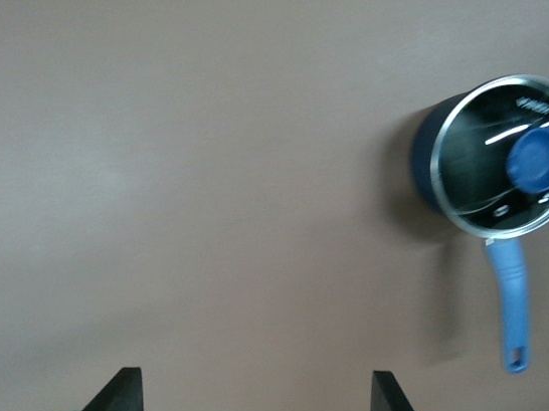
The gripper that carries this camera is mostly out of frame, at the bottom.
gripper approach offset of the lid located at (x=527, y=138) (metres) = 0.222
sideways offset of the lid located at (x=527, y=138) from fingertips (metres; count right as positive) = 0.247
